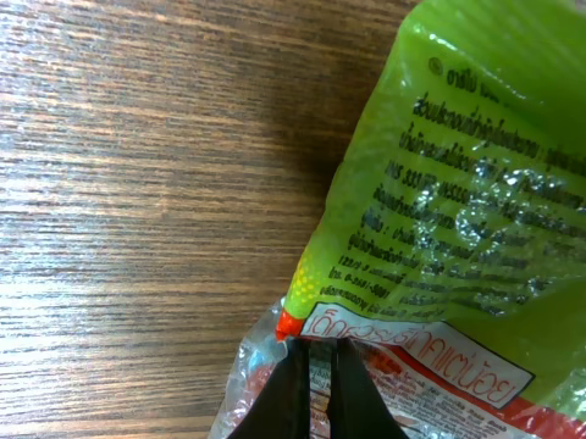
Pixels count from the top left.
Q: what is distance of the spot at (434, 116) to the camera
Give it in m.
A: 0.07 meters.
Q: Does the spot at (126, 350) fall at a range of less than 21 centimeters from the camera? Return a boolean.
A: True
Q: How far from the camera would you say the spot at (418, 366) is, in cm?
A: 9 centimeters.
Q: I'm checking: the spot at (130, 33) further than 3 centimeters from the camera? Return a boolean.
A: True
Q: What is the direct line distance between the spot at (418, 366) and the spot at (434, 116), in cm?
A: 6 centimeters.
